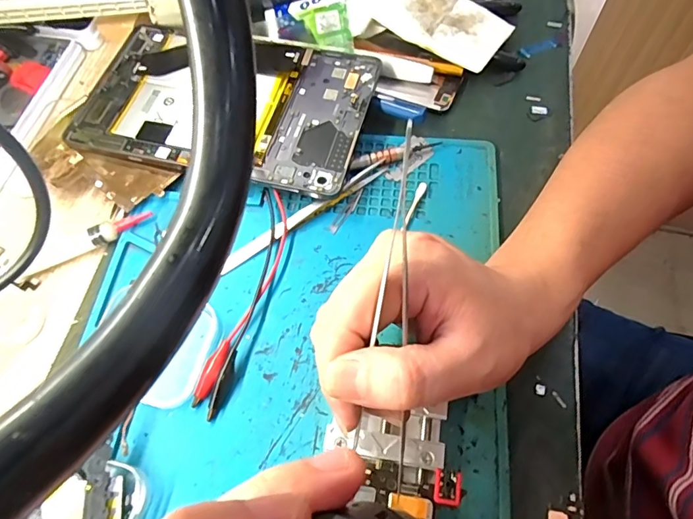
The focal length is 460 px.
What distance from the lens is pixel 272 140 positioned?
325 millimetres

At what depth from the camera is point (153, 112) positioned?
0.338 meters

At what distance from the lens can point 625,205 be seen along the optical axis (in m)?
0.253

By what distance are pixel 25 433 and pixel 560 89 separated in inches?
15.14

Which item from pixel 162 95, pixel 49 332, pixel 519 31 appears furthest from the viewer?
pixel 519 31

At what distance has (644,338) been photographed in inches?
19.51

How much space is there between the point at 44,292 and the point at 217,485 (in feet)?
0.560

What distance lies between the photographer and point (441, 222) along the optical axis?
12.14 inches

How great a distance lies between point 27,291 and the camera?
0.981 ft

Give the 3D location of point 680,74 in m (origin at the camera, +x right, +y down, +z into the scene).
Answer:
(0.206, -0.114, 0.287)

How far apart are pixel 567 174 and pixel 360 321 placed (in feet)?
0.561

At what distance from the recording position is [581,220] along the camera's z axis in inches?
9.60

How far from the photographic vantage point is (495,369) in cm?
18.2

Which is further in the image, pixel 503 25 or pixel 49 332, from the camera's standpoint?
pixel 503 25

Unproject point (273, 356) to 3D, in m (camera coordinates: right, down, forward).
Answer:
(-0.043, 0.057, 0.272)

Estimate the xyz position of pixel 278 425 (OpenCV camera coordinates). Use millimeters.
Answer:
(-37, 91, 256)

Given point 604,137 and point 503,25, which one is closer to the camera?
point 604,137

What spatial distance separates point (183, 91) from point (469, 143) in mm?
214

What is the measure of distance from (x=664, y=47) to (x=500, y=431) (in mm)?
973

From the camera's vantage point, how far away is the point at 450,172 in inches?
12.80

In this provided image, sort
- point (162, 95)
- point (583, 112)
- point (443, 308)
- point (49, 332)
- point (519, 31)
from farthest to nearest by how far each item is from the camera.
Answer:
point (583, 112) > point (519, 31) > point (162, 95) > point (49, 332) > point (443, 308)

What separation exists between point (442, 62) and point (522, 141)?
0.087 meters

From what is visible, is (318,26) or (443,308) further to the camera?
(318,26)
